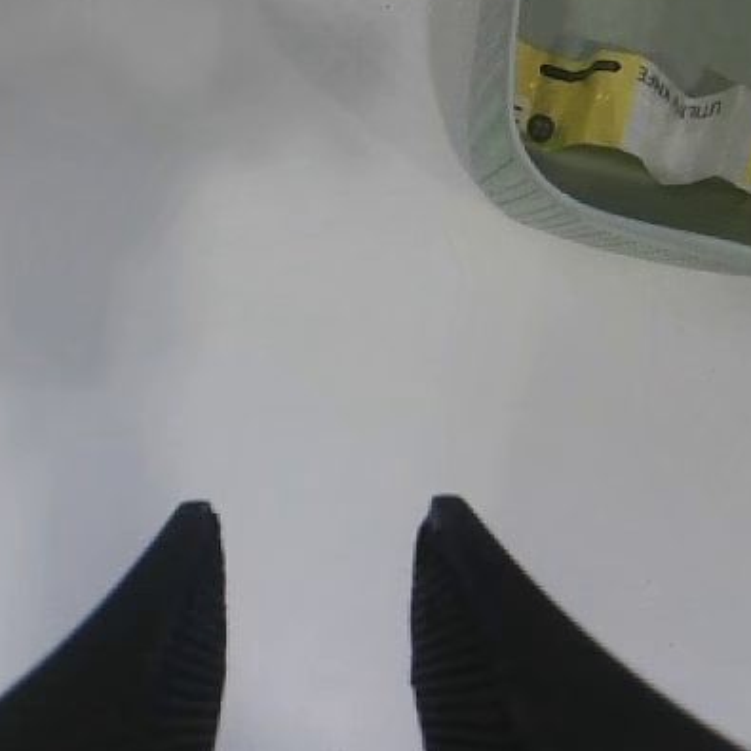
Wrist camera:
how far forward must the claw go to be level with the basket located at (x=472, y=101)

The basket located at (x=472, y=101): 241 mm.

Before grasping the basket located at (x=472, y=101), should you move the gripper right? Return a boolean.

True

